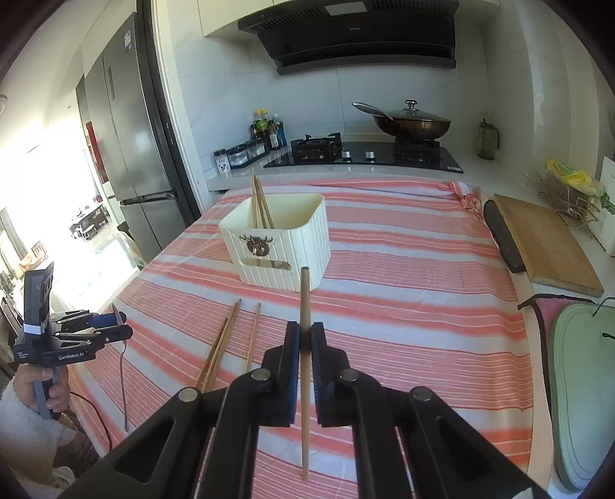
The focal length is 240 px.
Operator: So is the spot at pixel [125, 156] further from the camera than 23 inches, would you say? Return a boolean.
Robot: true
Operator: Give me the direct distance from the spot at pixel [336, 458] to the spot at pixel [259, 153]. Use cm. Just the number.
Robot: 121.7
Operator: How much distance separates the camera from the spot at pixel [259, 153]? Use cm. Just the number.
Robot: 108.9
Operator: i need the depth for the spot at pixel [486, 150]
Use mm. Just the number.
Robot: 751
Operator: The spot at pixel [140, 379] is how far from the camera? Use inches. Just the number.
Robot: 11.4
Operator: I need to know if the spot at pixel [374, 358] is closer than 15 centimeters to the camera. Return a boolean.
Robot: false
